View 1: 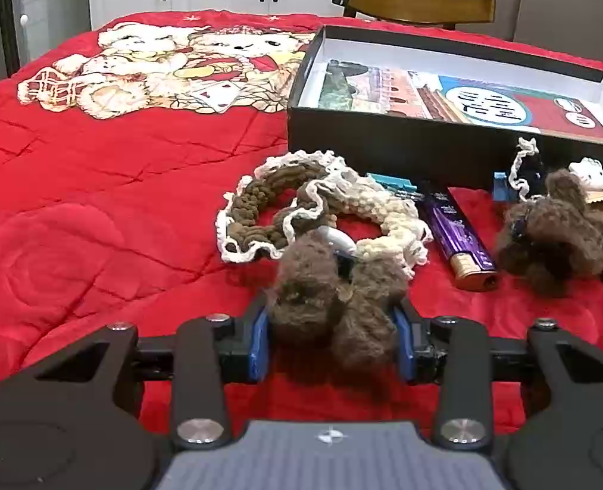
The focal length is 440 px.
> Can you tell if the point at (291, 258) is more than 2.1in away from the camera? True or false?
true
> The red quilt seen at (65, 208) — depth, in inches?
8.7
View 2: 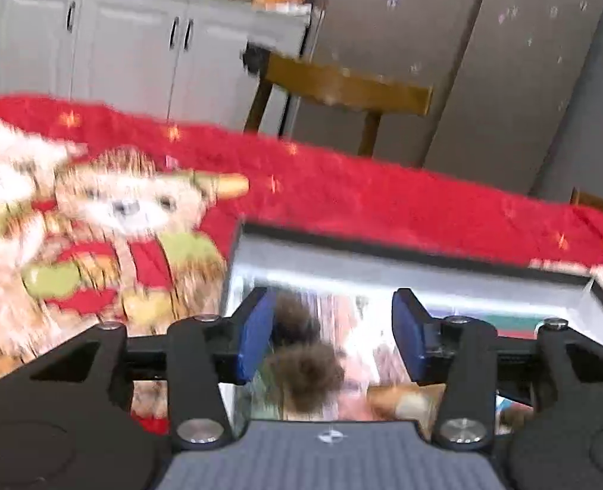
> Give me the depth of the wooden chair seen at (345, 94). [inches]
38.7
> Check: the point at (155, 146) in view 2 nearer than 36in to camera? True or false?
true
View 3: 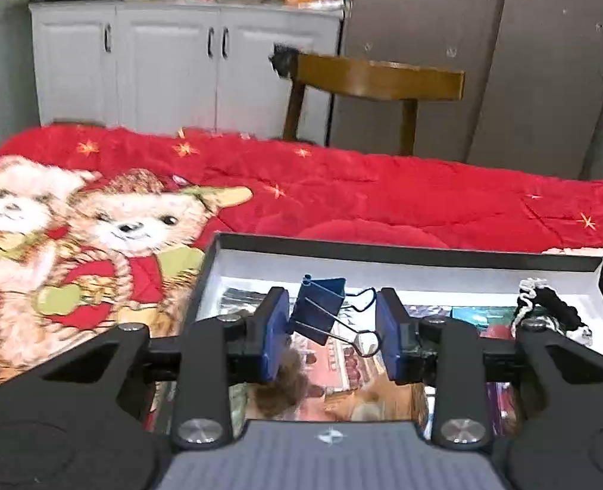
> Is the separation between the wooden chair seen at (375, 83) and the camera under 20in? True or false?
false
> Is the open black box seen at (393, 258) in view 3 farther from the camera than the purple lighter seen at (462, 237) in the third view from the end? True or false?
true
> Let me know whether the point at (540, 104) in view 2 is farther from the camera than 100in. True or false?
false
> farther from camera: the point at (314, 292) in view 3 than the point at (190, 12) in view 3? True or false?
false
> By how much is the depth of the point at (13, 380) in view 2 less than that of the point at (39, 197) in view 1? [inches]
6.4
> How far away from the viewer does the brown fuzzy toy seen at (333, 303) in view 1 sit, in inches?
5.2
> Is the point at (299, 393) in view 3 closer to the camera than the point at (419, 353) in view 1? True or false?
false
